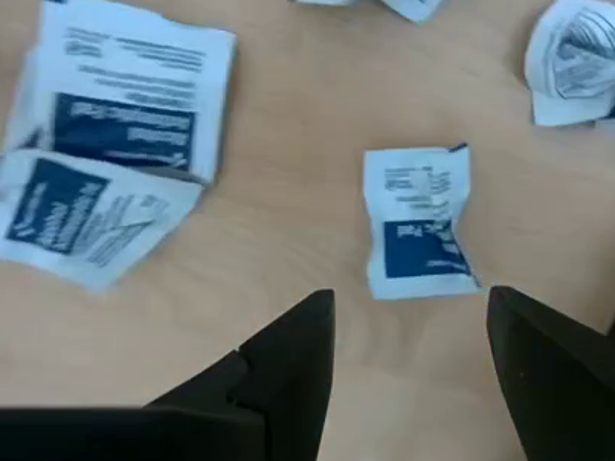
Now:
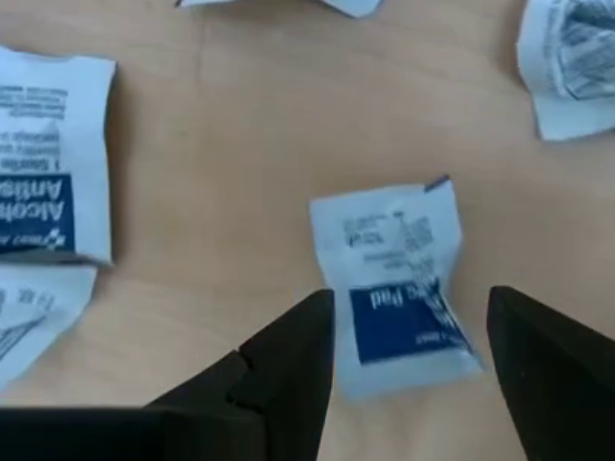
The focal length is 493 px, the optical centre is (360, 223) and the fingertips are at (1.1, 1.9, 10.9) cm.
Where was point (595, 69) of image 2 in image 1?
[577, 78]
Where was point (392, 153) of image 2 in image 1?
[427, 123]
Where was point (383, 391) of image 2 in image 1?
[400, 298]
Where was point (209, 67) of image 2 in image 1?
[304, 47]
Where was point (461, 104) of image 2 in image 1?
[480, 93]
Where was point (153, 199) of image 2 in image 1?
[249, 138]
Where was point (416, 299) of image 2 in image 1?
[431, 232]
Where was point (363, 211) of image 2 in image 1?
[401, 163]
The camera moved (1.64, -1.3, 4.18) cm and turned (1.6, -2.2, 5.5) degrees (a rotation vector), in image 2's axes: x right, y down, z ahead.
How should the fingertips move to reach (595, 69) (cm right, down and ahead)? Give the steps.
Same point in image 1: (577, 78)
Lens distortion: small, but the shift is too small to rely on once the turn is undone
Depth by eye ≈ 9.9 cm
Right of the camera = (x − centre x) × depth / focal length = (595 − 360) × 9.9 / 493 = 4.7 cm
Down from the camera = (y − centre y) × depth / focal length = (69 − 223) × 9.9 / 493 = -3.1 cm
Offset = (right, down, depth) − fingertips = (4.7, -3.1, 9.9) − (1.1, 1.9, 10.9) = (3.6, -5.0, -1.0) cm
Is that point where the fingertips would close? no
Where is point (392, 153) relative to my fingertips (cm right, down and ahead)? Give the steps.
Same point in image 1: (427, 123)
Lens distortion: small
With the camera's turn undone = (427, 123) rotated by (-1.6, 2.2, -5.5) degrees = (437, 130)
Parallax in x = 437 − 392 = 45 px
Pixels from centre = 437 − 360 = 77 px
Depth = (focal length × move right − pixels from centre × move ahead) / parallax = (493 × 1.64 − 77 × 4.18) / 45 = (808.52 − 321.86) / 45 = 486.66 / 45 = 10.8 cm
Right of the camera = (x − centre x) × depth / focal length = (392 − 360) × 10.8 / 493 = 0.7 cm
Down from the camera = (y − centre y) × depth / focal length = (153 − 223) × 10.8 / 493 = -1.5 cm
Offset = (right, down, depth) − fingertips = (0.7, -1.5, 10.8) − (1.1, 1.9, 10.9) = (-0.4, -3.4, -0.1) cm
Is that point where the fingertips would close? no
